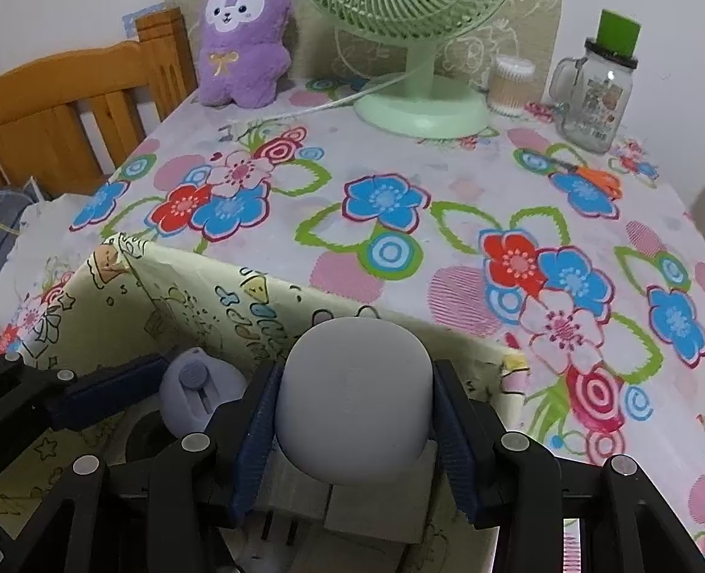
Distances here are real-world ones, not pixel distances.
**Question:** Measure the straight-line distance from the spot at pixel (386, 260) to the spot at pixel (474, 146).
**Answer:** 0.204 meters.

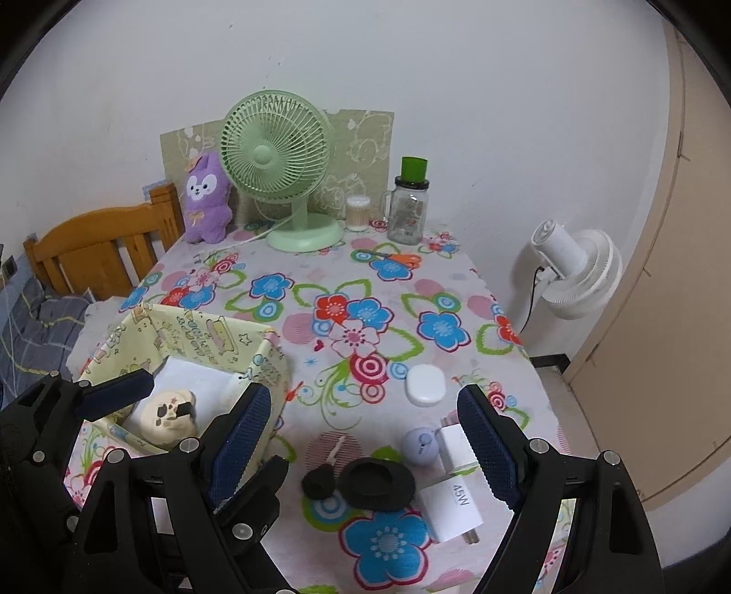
**Question:** Measure the straight-line distance from the spot at pixel (187, 366) to the spot at pixel (351, 82).
**Answer:** 0.633 meters.

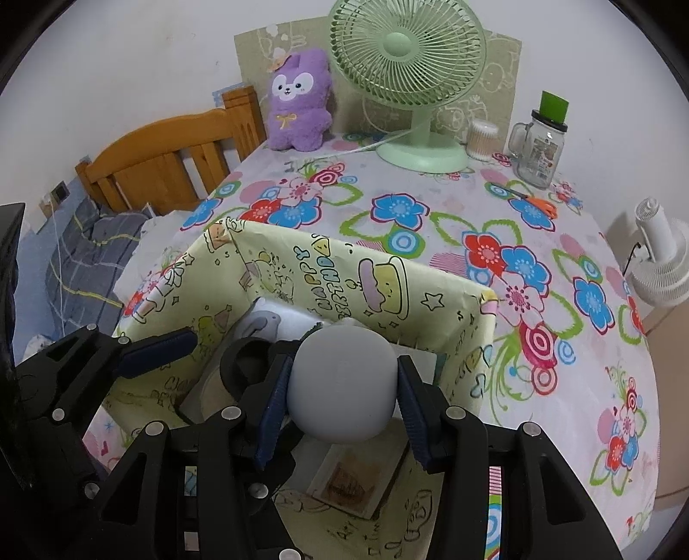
**Question:** Measure the straight-line distance from the spot at pixel (304, 219) to the spot at pixel (499, 445).
**Answer:** 0.313 meters.

